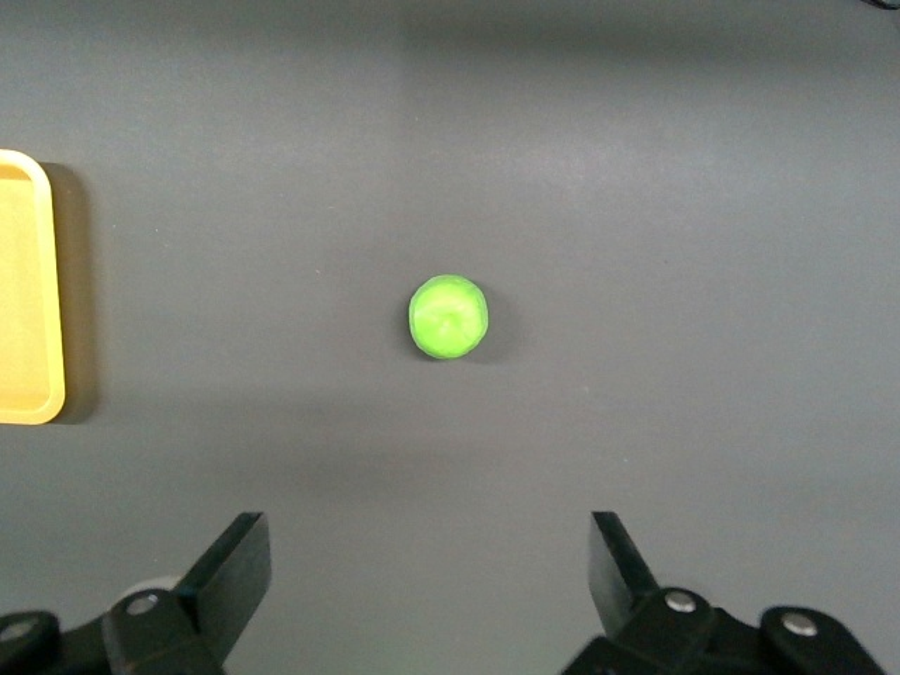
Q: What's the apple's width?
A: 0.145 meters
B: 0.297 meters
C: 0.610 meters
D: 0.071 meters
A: D
